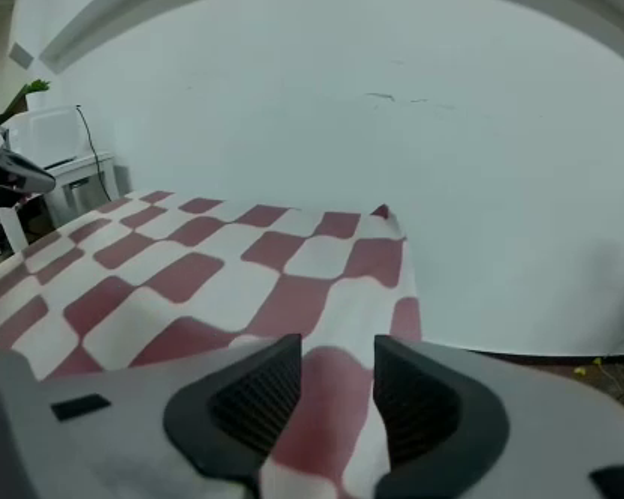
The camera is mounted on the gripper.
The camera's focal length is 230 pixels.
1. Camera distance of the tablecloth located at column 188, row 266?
27 centimetres
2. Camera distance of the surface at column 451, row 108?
44 centimetres
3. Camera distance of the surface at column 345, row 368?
16 centimetres
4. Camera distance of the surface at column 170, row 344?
18 centimetres
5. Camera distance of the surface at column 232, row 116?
66 centimetres
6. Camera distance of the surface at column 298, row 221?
37 centimetres
